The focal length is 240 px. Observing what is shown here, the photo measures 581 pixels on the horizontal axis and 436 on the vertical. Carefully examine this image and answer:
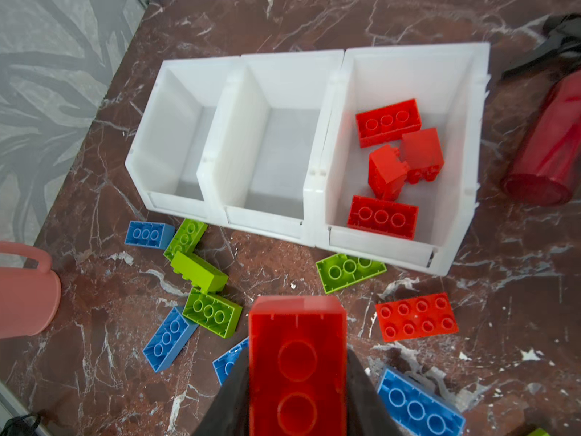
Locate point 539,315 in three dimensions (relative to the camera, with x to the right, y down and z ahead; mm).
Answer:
(216, 79, 209)

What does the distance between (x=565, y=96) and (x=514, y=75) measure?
7.2cm

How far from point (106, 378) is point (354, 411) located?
0.403 meters

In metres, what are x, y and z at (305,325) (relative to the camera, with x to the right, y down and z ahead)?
(0.005, 0.032, 0.078)

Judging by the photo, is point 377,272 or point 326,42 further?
point 326,42

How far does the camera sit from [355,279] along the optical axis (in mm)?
246

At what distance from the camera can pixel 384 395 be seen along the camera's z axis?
21.3 cm

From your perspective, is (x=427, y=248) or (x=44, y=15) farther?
(x=44, y=15)

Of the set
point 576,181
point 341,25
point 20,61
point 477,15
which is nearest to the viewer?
point 576,181

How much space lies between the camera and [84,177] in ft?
1.467

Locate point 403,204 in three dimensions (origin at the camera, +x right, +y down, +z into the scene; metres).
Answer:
(0.111, -0.012, 0.239)

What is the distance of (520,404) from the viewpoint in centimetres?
19.9

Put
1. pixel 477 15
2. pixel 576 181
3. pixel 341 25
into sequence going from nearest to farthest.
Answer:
1. pixel 576 181
2. pixel 477 15
3. pixel 341 25

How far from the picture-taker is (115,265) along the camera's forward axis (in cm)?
37.4

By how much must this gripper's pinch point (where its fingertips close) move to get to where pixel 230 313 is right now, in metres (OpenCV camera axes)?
(-0.069, 0.051, 0.188)

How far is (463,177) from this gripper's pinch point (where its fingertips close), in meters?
0.176

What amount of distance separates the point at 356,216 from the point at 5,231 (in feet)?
2.089

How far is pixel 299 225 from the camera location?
0.252 m

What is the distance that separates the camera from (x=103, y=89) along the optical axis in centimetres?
55.1

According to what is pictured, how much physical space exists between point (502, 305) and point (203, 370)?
1.045ft

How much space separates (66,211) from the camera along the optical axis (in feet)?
1.443

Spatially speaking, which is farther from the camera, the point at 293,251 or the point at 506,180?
the point at 293,251

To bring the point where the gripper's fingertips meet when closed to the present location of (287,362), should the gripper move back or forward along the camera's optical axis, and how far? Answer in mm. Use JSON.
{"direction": "back", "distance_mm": 17}

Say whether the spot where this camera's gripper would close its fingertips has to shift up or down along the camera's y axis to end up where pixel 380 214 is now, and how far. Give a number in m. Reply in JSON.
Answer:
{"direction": "up", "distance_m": 0.054}

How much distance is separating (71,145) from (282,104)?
486 mm

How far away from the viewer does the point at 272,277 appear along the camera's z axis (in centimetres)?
29.3

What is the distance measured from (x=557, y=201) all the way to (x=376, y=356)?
0.665 feet
